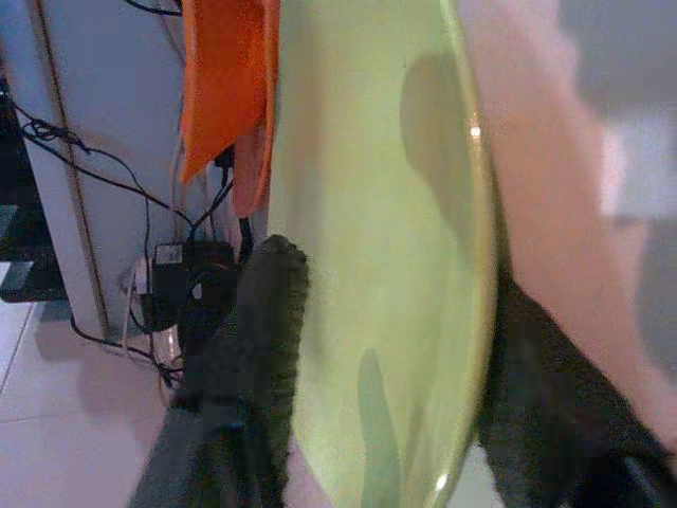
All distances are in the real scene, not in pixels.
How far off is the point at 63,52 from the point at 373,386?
0.47 m

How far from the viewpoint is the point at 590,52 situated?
73 millimetres

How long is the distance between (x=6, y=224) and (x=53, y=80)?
261 mm

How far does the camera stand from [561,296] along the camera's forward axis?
0.08 m

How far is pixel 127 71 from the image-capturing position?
447mm

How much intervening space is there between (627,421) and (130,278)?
2.199ft

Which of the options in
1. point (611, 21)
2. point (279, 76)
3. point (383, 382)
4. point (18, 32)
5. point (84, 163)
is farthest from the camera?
point (84, 163)

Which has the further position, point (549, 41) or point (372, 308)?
point (372, 308)

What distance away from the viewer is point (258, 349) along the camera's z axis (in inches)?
2.68

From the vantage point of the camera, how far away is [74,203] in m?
0.53

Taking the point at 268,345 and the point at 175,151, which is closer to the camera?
the point at 268,345

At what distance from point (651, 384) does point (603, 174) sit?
0.04 m

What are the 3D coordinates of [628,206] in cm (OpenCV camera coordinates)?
(4.8, -0.9, 7.0)

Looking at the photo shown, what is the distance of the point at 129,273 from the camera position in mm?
636

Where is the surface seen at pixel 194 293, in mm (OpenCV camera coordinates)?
(-189, 42, 546)

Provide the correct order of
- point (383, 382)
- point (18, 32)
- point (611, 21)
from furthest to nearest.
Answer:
1. point (18, 32)
2. point (383, 382)
3. point (611, 21)

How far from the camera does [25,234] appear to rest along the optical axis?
589 mm

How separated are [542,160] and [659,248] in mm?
27

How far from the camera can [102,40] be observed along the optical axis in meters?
0.42

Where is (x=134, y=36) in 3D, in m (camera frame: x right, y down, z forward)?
(-0.211, -0.231, 0.428)

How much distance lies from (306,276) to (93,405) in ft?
2.14

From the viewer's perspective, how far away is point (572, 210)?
78mm
